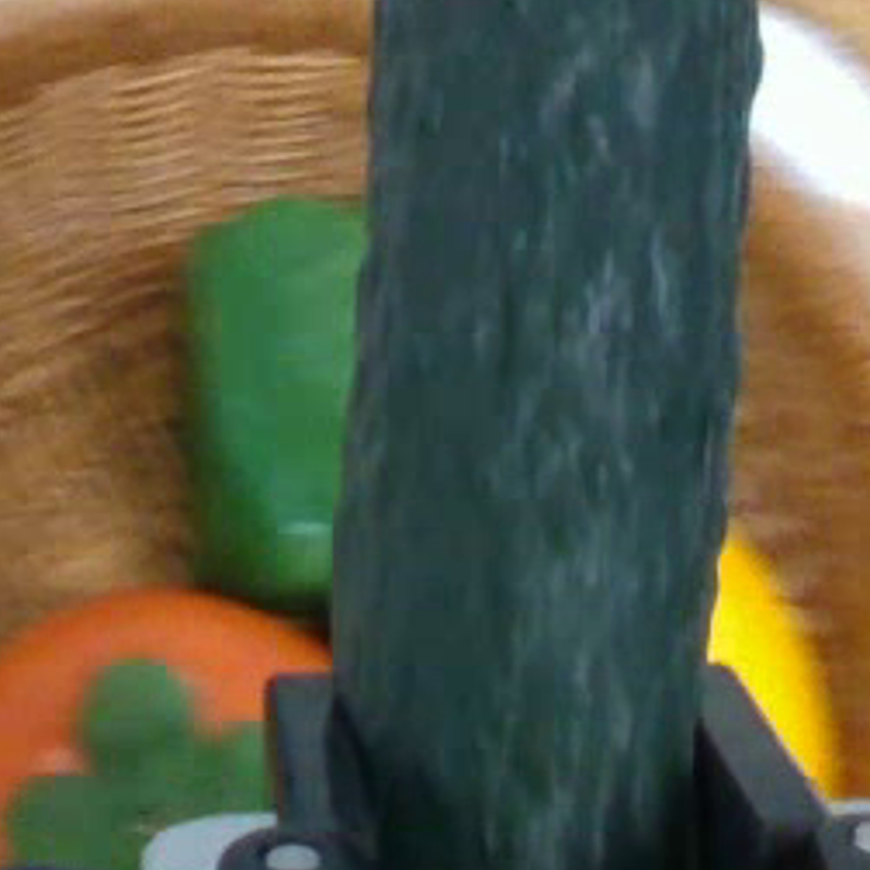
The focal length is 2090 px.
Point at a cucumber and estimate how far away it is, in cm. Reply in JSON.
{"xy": [532, 518], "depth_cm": 16.5}
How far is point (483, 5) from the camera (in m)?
0.165
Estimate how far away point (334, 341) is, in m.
0.389
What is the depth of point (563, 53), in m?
0.163
